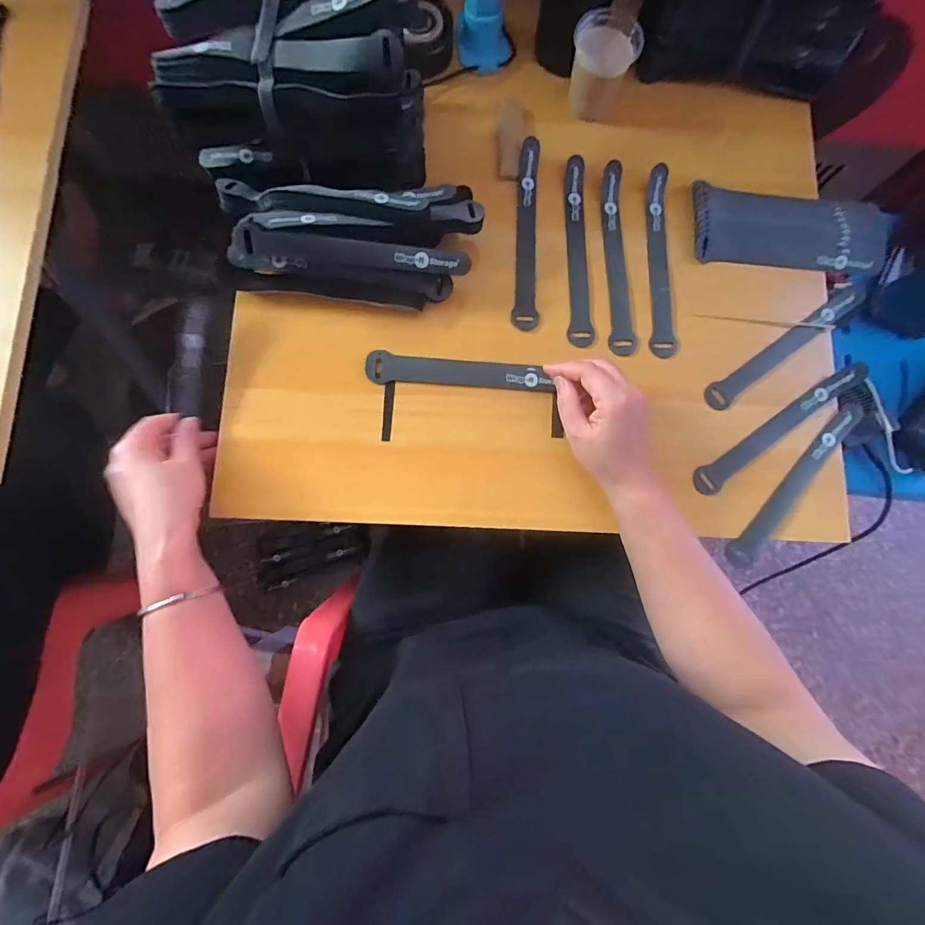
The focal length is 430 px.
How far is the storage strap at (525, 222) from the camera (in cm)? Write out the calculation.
Opposite edges: (526, 137), (525, 331)
Physical size ≈ 19.1 cm
Size in the image = sqrt((526 - 525)^2 + (331 - 137)^2) = 194 px
Depth = focal length * physical size / size in the image = 430 * 19.1 / 194 = 42.3 cm
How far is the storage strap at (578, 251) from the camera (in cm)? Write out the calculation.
Opposite edges: (576, 154), (581, 348)
Physical size ≈ 19.1 cm
Size in the image = sqrt((581 - 576)^2 + (348 - 154)^2) = 194 px
Depth = focal length * physical size / size in the image = 430 * 19.1 / 194 = 42.3 cm
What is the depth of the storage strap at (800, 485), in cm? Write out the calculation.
Opposite edges: (861, 406), (731, 564)
Physical size ≈ 19.0 cm
Size in the image = sqrt((861 - 731)^2 + (564 - 406)^2) = 205 px
Depth = focal length * physical size / size in the image = 430 * 19.0 / 205 = 39.9 cm
